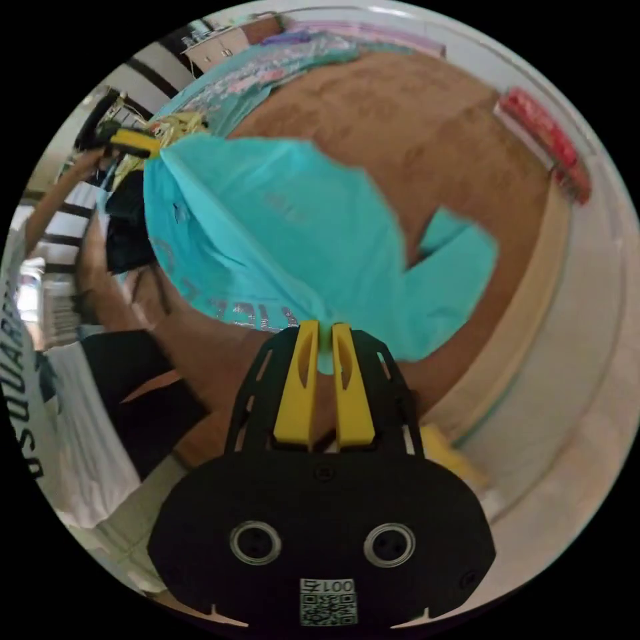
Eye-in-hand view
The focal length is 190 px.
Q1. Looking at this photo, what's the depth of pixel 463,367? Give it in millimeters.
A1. Pixel 463,367 sits about 371 mm away.

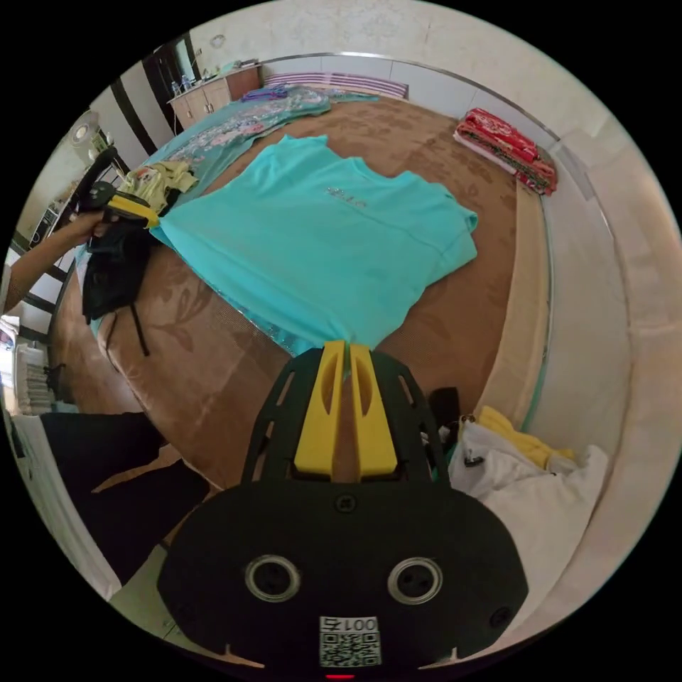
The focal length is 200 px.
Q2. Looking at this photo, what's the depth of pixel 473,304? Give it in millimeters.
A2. Pixel 473,304 sits about 355 mm away.

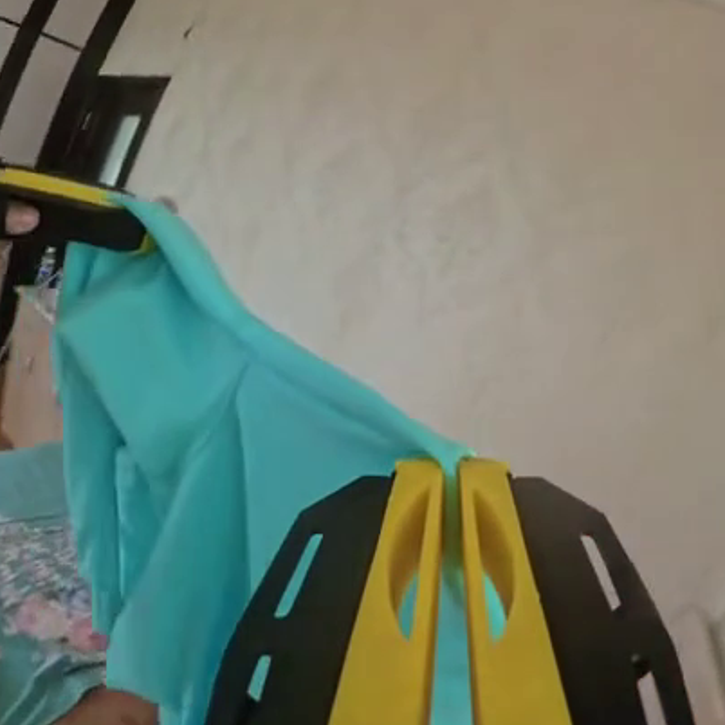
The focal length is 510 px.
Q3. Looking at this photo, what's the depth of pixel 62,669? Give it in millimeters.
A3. Pixel 62,669 sits about 1024 mm away.

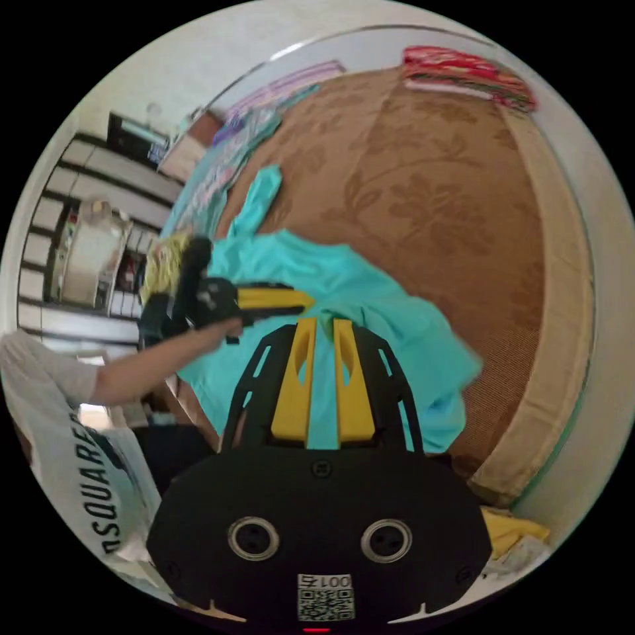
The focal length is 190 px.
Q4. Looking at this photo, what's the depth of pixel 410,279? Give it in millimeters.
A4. Pixel 410,279 sits about 257 mm away.

